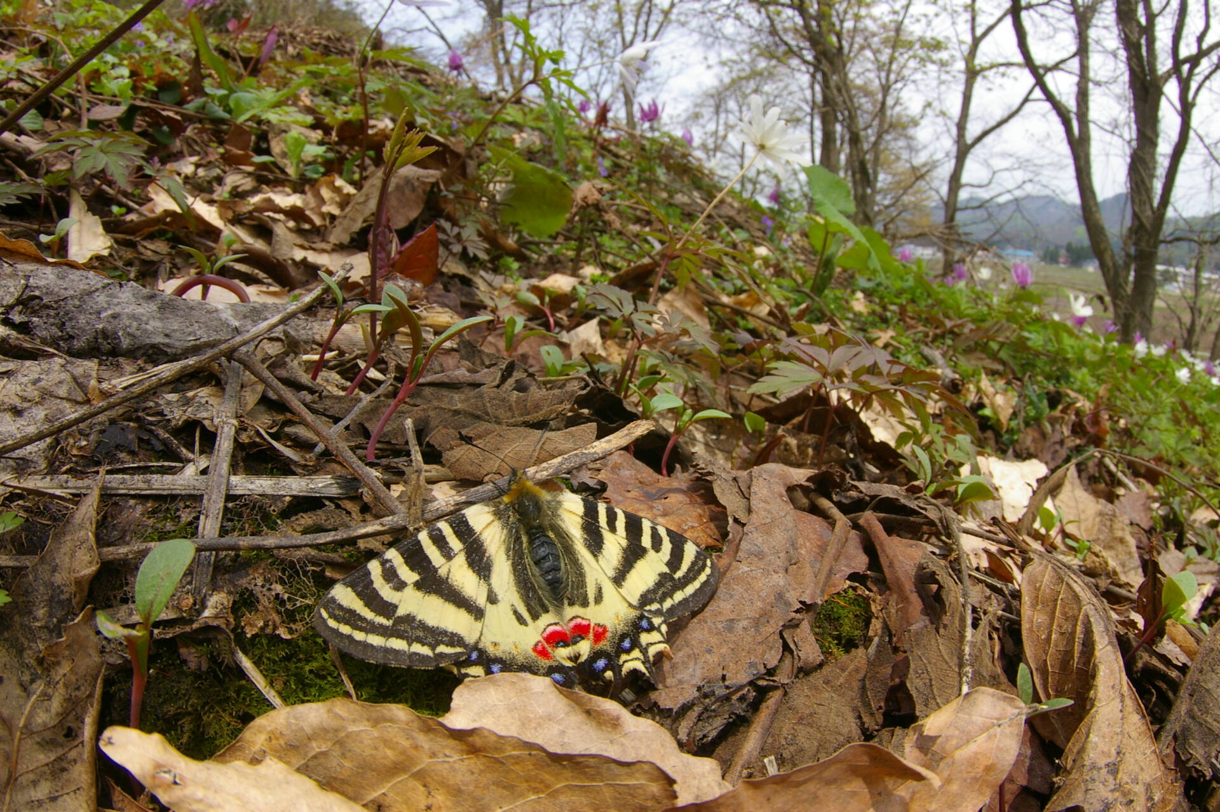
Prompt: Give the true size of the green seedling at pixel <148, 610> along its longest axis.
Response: 0.022 meters

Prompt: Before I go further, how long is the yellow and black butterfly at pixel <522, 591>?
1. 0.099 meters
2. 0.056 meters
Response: 2

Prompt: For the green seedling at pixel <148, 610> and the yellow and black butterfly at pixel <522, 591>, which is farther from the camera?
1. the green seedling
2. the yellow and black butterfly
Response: 2

